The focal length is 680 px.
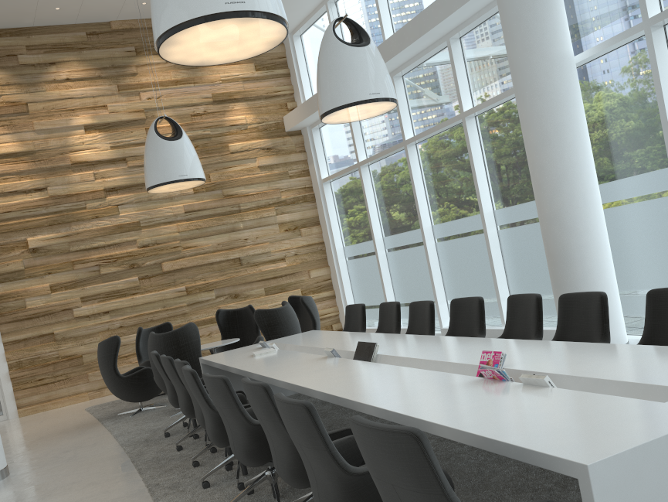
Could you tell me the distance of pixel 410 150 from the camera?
10.9 metres

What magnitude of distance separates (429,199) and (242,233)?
418cm

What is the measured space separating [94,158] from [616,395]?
11.2m

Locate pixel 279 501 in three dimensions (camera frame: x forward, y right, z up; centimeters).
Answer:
(435, -35, -161)

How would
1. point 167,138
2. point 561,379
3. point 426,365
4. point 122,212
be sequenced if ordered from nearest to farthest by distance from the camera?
point 561,379, point 426,365, point 167,138, point 122,212

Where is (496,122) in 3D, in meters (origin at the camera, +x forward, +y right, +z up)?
(9.14, 2.16, 1.69)

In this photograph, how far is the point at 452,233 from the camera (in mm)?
10490

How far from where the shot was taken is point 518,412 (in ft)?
9.69

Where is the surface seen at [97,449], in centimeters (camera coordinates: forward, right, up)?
(772, -269, -225)

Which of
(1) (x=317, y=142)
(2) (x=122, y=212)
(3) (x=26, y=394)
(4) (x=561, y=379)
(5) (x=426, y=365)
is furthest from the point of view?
(1) (x=317, y=142)

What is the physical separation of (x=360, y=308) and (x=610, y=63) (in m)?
3.90

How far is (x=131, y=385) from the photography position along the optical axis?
9316mm

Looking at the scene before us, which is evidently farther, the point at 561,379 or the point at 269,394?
the point at 269,394

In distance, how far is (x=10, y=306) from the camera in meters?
11.9

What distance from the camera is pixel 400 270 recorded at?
12.0 meters

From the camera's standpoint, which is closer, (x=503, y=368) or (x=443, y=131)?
(x=503, y=368)

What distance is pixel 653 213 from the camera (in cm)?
707

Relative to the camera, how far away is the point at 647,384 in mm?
2991

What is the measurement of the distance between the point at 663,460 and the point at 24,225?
1180 centimetres

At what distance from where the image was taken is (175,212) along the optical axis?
13.0 m

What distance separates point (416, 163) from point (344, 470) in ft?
27.7

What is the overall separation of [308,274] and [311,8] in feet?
16.4
